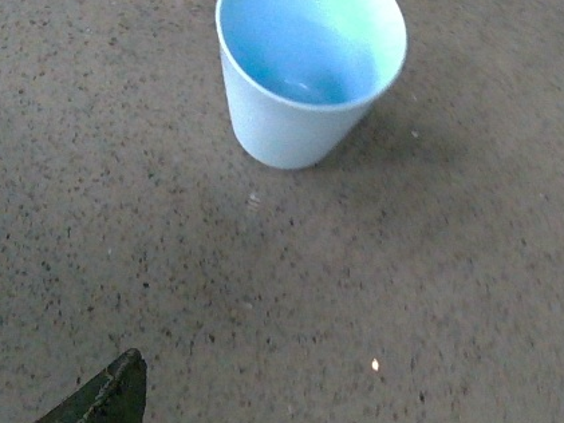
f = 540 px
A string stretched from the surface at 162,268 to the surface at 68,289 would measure 4 cm.
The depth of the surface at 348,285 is 26 cm.
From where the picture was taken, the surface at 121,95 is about 28 cm away.
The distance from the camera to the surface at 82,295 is 24 cm.
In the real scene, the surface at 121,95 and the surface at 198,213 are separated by 7 cm, point to point.
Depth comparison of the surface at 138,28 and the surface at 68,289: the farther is the surface at 138,28.
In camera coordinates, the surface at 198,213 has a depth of 27 cm.
